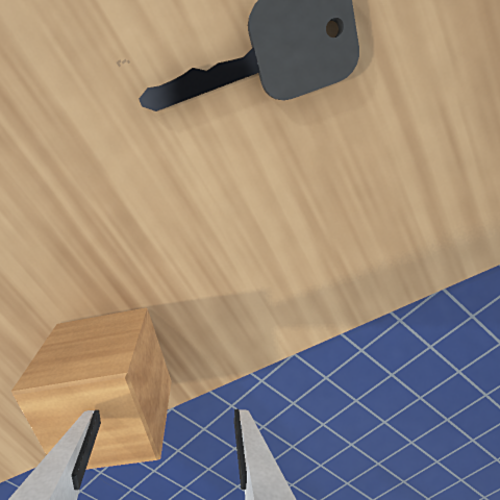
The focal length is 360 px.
Q1. If the end effector wanted to touch the cube, how should it shift along each of its own axes (m)? Answer in JSON. Count right and up and forward as positive.
A1. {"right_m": -0.016, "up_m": 0.010, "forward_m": 0.001}

Q2. Is the key on the gripper's right or left side? Answer in JSON.
A2. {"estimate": "right"}

Q3. Is pixel 432,488 leftward or rightward of the gripper? Answer in JSON.
A3. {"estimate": "right"}

Q4. Tell me whether the jaws would still fall short of pixel 350,78 once pushed 0.07 m along their axis. Answer in JSON.
A4. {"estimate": false}

Q5. How far the fingers are from pixel 478,201 (m)? Answer in JSON.
A5. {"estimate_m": 0.103}

Q6. Please state the horizontal and vertical adjustment that aligns the gripper's axis with pixel 350,78. Give it in m. Answer in JSON. Count right and up as positive.
A6. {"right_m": 0.046, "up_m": 0.081}

Q7. Ignoring left-right and up-down, how far ahead of the fingers along the approach axis is the key (m)? Answer in JSON.
A7. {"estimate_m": 0.025}

Q8. From the tips of the fingers, how far forward along the approach axis is pixel 432,488 (m)? Answer in JSON.
A8. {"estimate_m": 0.033}

